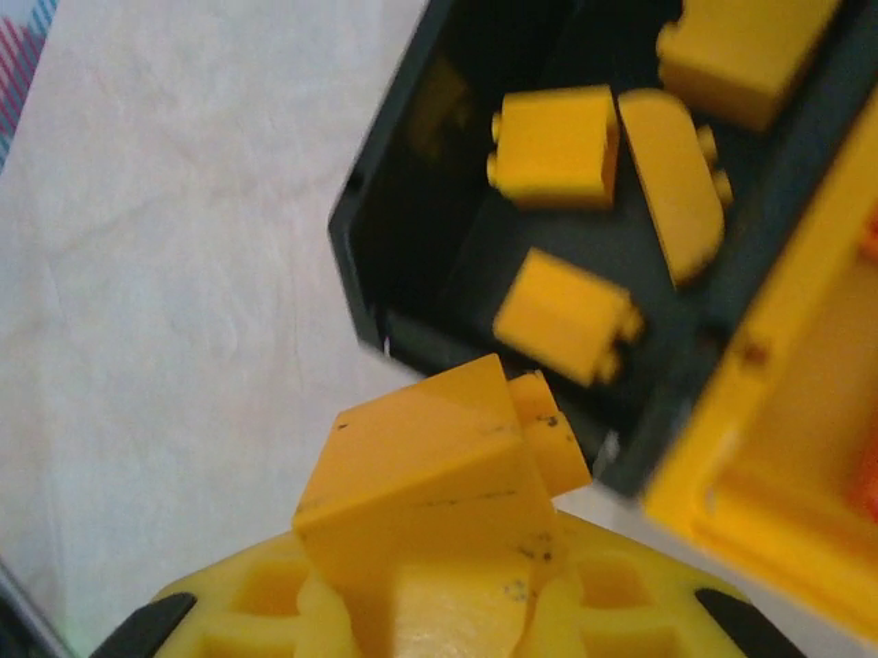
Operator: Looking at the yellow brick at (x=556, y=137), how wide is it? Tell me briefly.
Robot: The breadth of the yellow brick at (x=556, y=137) is about 42mm.
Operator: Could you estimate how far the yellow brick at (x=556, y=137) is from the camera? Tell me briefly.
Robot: In camera coordinates, the yellow brick at (x=556, y=137) has a depth of 188mm.
